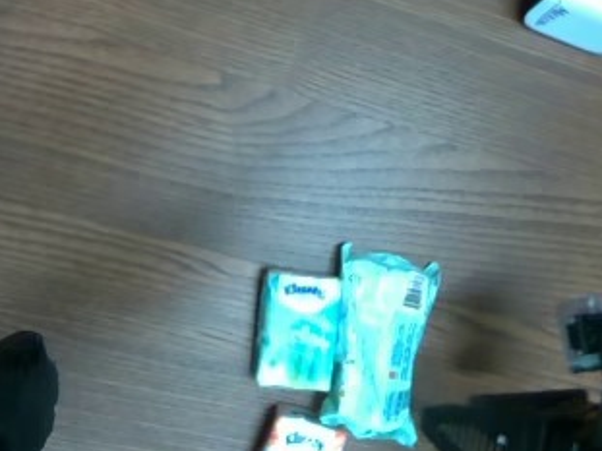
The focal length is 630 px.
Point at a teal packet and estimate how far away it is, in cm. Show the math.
Location: (388, 287)
Edge pixels: (365, 438), (392, 254)
Apparent span = √((392 - 365)² + (438 - 254)²) = 186 px
True span ≈ 12.5 cm
Distance from the camera = focal length · true span / apparent span = 630 · 12.5 / 186 = 42.3 cm
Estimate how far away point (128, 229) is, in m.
0.424
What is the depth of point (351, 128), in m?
0.471
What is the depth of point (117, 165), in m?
0.426
